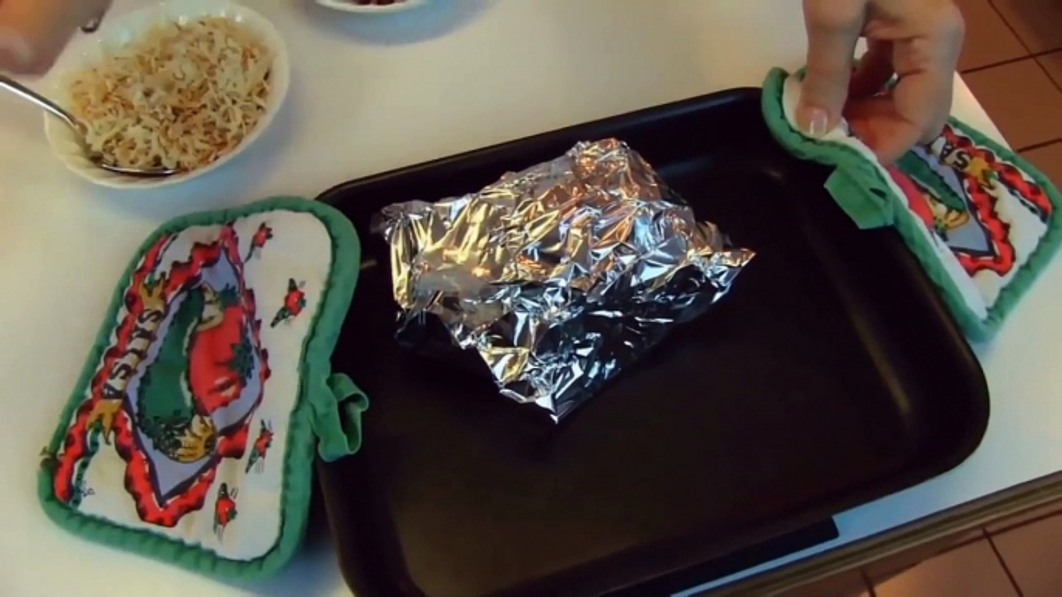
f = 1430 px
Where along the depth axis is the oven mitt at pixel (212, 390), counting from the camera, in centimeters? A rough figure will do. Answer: 77 centimeters.
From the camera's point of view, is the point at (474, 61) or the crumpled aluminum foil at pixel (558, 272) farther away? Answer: Probably the point at (474, 61).
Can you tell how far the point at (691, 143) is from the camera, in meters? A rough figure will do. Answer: That's 0.85 meters.
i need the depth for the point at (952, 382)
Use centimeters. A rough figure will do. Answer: Somewhere near 74 centimeters.
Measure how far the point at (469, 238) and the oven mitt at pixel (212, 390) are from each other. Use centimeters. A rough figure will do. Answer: I'd say 16 centimeters.
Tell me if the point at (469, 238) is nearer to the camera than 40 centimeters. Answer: no
